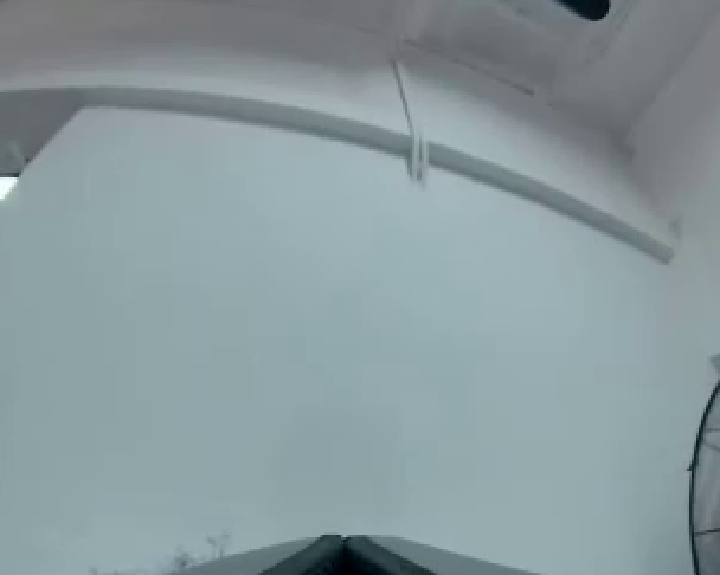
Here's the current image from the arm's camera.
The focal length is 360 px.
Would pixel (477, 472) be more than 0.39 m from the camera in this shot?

Yes

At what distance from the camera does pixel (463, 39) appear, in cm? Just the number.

177.3

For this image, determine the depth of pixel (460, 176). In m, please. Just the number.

1.148

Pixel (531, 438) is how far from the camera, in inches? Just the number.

24.6

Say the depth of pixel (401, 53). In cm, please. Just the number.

165.8

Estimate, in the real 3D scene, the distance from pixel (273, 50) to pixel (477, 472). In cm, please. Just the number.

157.7

